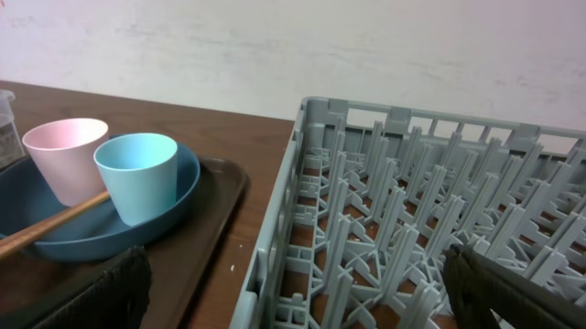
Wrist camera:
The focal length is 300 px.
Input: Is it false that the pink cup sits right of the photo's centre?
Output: yes
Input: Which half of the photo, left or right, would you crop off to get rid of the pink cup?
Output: left
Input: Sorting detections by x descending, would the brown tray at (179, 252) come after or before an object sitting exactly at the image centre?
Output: after
